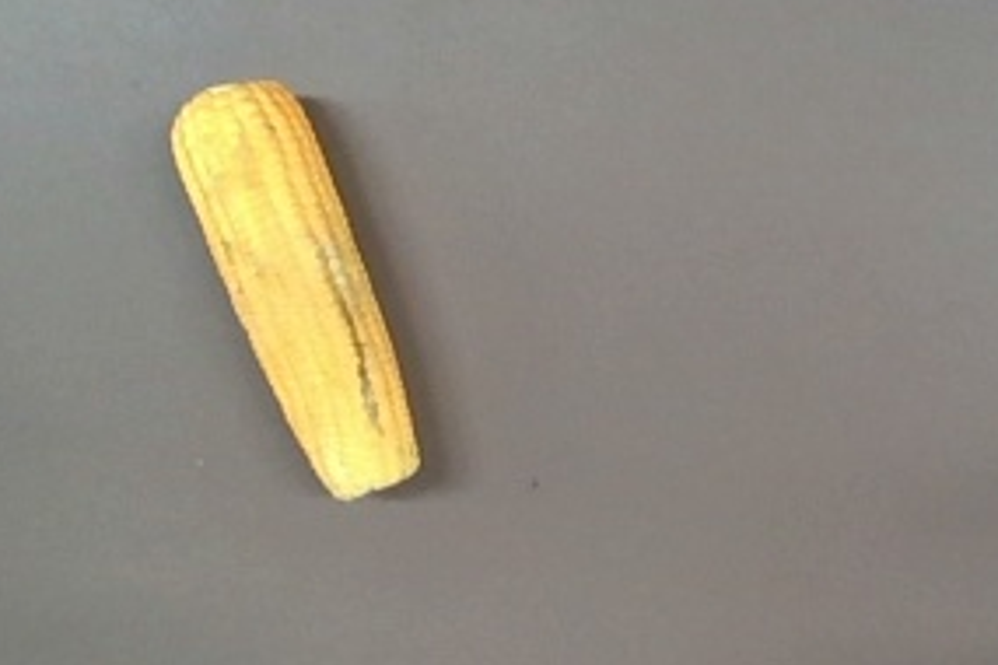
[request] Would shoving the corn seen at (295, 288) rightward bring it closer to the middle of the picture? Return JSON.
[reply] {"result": "yes"}
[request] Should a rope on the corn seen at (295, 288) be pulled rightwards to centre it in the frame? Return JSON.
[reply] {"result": "yes"}
